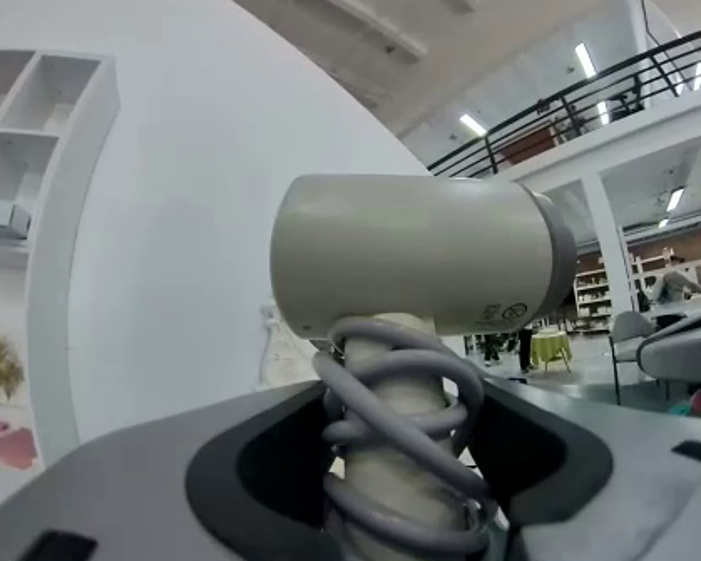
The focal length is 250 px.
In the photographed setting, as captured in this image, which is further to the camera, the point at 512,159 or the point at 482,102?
the point at 482,102

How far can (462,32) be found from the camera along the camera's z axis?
298.4 centimetres

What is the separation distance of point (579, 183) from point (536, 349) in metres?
2.88

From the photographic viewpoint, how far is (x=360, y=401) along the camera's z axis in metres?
0.08

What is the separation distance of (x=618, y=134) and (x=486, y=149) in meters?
1.93

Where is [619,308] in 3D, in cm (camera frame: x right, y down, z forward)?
(273.2, 37.5, 171.7)

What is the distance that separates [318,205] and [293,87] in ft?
4.65

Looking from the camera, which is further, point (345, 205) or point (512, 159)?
point (512, 159)

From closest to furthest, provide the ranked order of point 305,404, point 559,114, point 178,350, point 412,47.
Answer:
1. point 305,404
2. point 178,350
3. point 559,114
4. point 412,47

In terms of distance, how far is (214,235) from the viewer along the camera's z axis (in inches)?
33.91

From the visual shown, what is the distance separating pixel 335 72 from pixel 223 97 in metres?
4.59

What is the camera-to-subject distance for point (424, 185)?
0.322 ft

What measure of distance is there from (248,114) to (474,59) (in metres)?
4.43

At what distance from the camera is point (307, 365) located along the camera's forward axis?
3.075 ft

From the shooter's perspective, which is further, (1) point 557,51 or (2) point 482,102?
(2) point 482,102

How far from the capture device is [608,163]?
66.29 inches

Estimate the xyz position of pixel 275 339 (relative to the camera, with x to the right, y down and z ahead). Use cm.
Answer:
(-26.7, 20.6, 89.7)

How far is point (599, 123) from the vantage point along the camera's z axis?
72.71 inches

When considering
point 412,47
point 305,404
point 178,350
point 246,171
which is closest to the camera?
point 305,404

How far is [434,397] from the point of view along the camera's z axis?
0.274ft

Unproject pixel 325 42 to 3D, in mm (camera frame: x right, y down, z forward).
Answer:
(-662, -4227, 3510)

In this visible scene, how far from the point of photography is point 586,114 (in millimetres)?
1968

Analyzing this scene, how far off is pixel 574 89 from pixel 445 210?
4.10 metres
